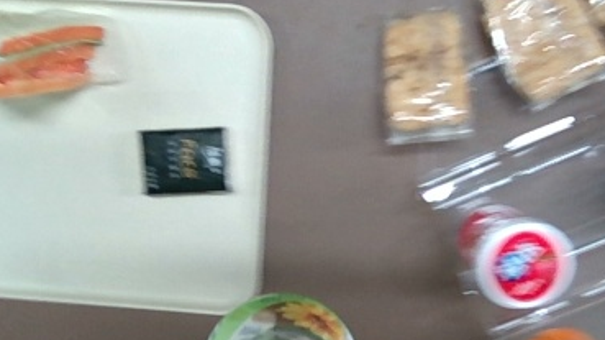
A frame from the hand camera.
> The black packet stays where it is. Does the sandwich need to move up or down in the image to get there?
down
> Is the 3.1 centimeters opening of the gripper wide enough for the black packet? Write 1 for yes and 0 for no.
0
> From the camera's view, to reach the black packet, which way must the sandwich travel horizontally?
right
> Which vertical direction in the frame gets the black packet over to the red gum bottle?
down
